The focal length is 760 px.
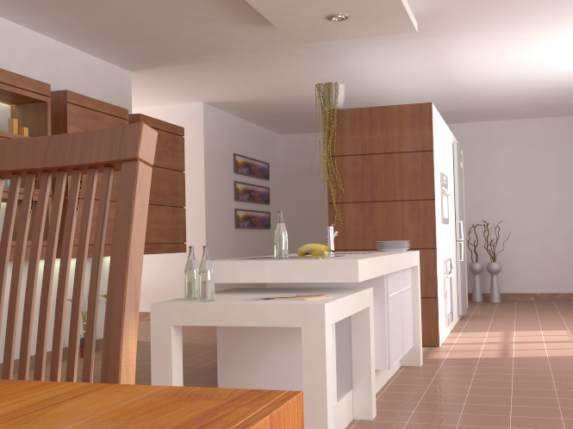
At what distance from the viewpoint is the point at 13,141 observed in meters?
1.20

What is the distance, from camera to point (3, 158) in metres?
1.19

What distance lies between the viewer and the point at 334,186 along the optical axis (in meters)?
6.51

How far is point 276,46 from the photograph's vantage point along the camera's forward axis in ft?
20.8

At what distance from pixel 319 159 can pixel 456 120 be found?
210cm

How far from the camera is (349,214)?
21.2 ft

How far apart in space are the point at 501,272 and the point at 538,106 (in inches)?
94.6

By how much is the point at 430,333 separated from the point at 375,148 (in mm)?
1593

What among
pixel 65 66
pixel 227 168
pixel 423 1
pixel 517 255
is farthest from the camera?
pixel 517 255

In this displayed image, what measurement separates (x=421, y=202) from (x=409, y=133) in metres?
0.59

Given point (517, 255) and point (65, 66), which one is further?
point (517, 255)

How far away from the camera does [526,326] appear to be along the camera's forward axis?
24.7 feet

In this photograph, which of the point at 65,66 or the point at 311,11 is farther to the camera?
the point at 65,66

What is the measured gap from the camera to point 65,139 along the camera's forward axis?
115 cm

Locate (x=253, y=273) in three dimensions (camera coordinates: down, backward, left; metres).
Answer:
(0.27, -3.51, 0.15)

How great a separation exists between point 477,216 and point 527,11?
5.51 metres

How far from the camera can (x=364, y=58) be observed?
268 inches

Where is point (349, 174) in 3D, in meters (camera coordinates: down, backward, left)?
(-0.34, -6.47, -0.53)

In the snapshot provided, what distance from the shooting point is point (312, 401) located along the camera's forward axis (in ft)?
9.58

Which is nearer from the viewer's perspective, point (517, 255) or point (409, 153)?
point (409, 153)

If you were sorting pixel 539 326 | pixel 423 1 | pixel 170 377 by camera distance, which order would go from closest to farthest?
pixel 170 377 < pixel 423 1 < pixel 539 326

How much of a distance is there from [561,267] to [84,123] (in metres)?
7.22

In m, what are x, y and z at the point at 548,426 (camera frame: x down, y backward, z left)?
(0.98, -3.56, -1.21)
